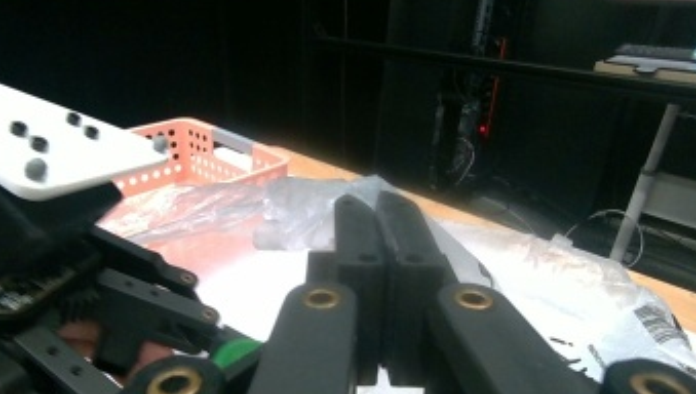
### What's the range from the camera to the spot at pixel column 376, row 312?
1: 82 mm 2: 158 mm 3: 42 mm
1: 82 mm

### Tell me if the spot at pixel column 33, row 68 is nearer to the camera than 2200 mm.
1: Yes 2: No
1: Yes

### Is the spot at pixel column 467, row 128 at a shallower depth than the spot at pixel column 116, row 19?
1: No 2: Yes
1: No

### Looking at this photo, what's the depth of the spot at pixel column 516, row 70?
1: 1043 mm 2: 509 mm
1: 1043 mm

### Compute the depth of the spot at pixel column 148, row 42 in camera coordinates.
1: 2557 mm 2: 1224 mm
2: 1224 mm

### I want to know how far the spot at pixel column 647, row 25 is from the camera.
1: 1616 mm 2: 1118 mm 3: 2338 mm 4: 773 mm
1: 1616 mm

